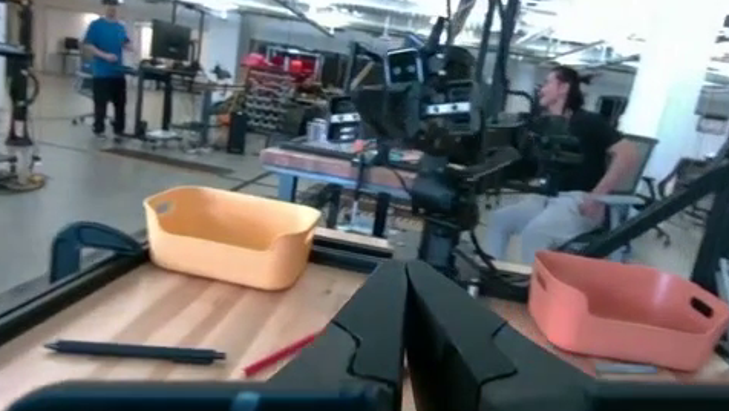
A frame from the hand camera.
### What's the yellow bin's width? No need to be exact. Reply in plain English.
Measured across, the yellow bin comes to 19 centimetres.

